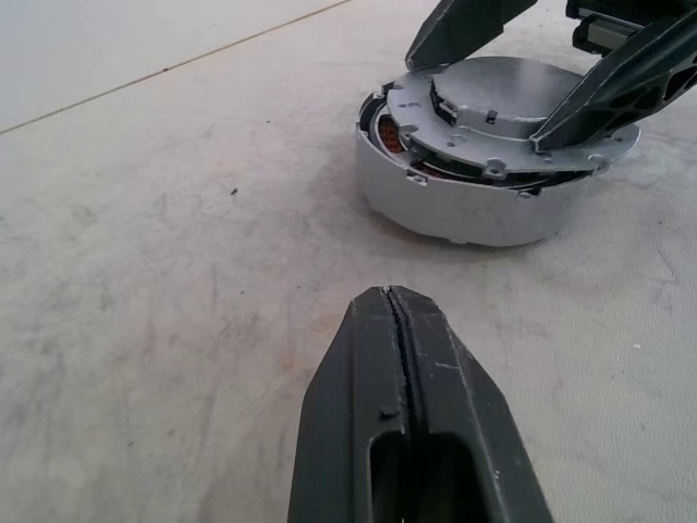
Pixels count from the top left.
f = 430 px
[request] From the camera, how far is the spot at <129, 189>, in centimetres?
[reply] It's 17.0 centimetres away.
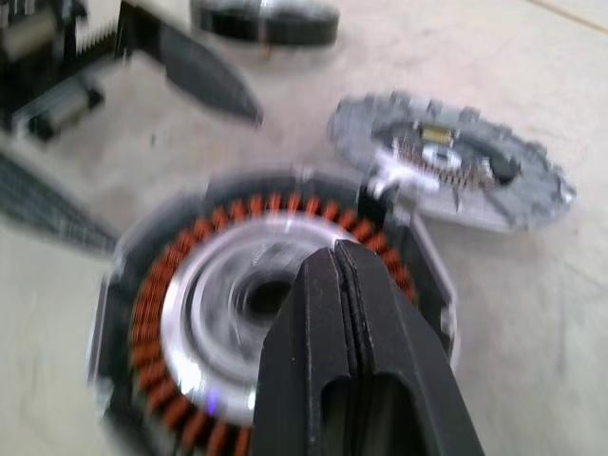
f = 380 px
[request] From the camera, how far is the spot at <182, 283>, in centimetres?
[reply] It's 10.5 centimetres away.
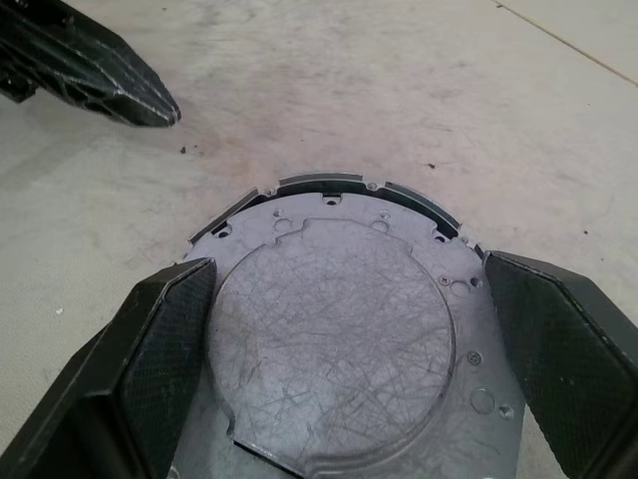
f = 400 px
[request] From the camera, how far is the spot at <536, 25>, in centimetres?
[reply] It's 23.3 centimetres away.
